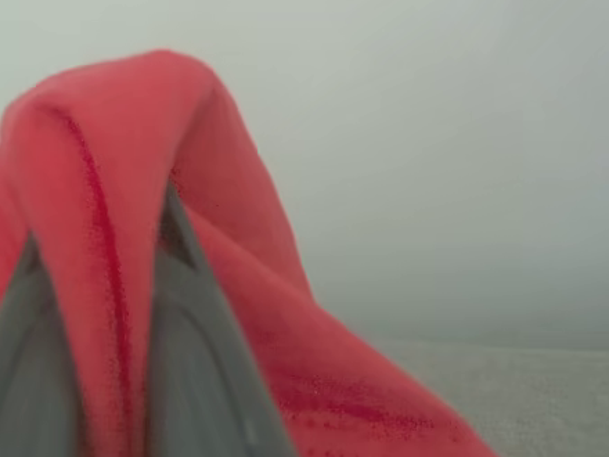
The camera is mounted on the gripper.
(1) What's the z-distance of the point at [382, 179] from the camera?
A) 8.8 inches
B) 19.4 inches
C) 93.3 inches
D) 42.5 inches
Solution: B
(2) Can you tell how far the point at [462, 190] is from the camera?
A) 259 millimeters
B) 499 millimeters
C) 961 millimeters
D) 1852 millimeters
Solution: B
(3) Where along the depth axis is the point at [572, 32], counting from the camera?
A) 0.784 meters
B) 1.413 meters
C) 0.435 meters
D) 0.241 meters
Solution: C
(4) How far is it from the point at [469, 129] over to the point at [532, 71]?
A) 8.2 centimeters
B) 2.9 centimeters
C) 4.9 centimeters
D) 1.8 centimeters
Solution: C
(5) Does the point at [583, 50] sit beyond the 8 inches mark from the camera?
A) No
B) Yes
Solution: B
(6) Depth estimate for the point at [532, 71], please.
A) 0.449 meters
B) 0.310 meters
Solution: A
